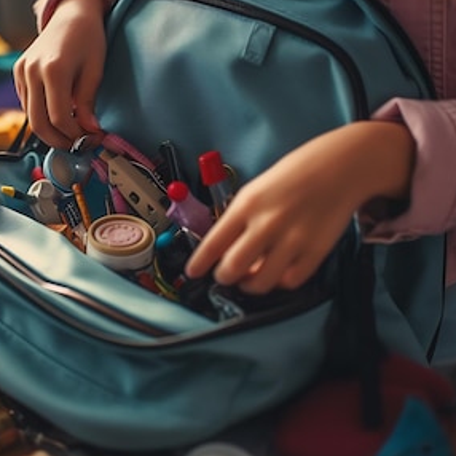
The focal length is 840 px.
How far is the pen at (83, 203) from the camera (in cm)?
60.3
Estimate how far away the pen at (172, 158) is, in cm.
59.2
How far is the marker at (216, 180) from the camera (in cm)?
53.9
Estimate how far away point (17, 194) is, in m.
0.60
